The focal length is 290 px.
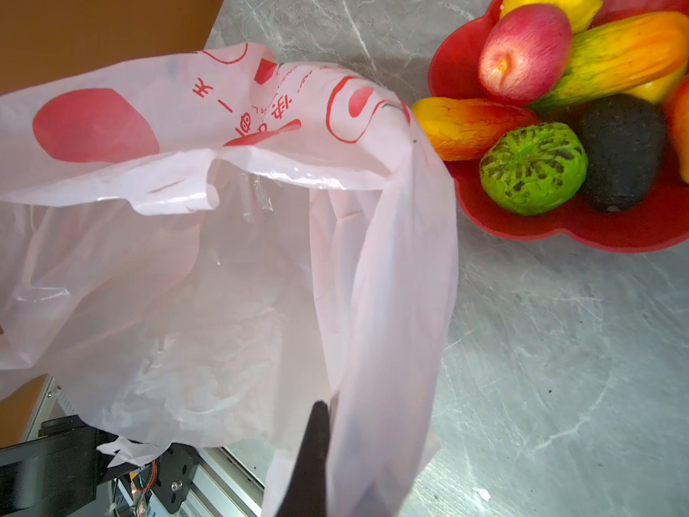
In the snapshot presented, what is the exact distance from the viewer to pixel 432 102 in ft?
0.818

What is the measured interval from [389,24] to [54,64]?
0.514 metres

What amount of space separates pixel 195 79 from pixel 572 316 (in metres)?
0.349

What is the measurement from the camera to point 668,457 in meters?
0.215

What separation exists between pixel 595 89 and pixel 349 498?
0.992 ft

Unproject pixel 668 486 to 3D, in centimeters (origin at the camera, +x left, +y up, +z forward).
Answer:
(-22.5, -14.8, 21.3)

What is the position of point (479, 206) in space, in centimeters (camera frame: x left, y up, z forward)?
(-11.6, 4.2, 25.2)

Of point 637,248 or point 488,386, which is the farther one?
point 488,386

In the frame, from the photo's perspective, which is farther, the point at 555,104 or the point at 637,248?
the point at 555,104

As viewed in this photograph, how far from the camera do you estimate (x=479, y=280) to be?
11.13 inches

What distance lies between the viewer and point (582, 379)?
0.788ft

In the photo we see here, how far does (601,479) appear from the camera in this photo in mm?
226

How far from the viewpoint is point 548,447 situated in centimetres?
24.1

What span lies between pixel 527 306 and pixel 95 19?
2.389ft

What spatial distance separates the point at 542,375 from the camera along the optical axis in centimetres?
25.1

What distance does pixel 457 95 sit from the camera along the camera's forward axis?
0.955 ft

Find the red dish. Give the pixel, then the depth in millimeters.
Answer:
(603, 233), 217 millimeters

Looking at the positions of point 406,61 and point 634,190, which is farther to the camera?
point 406,61
